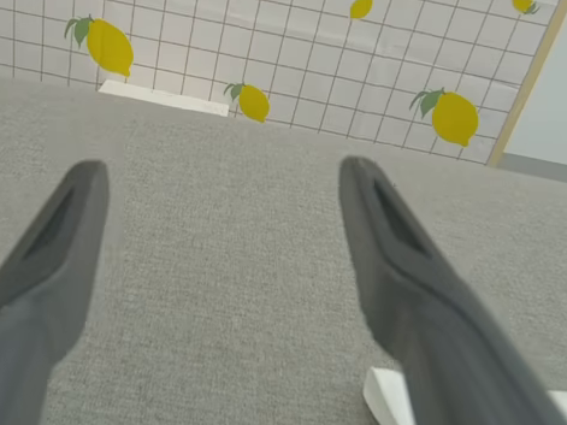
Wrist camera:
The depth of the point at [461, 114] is 101.5 centimeters.
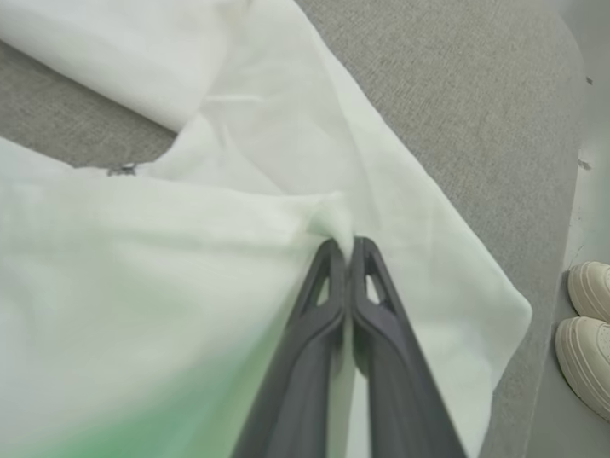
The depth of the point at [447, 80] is 21.1 centimeters.
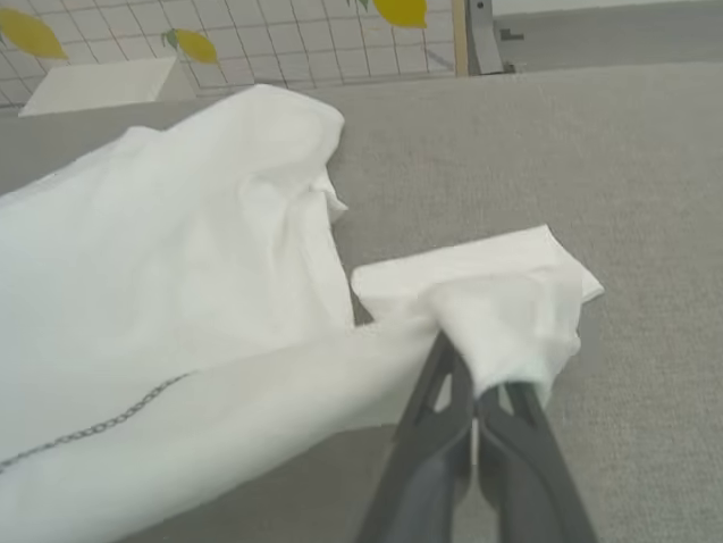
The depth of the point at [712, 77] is 40.3 centimeters.
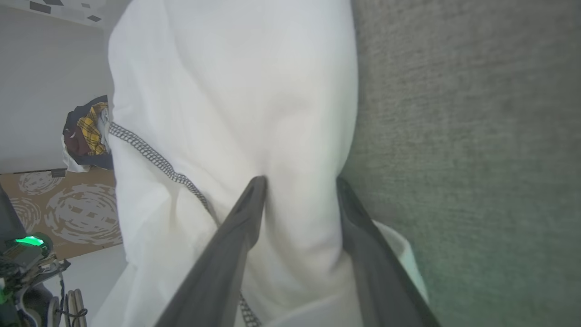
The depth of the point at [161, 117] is 14.4 centimeters.
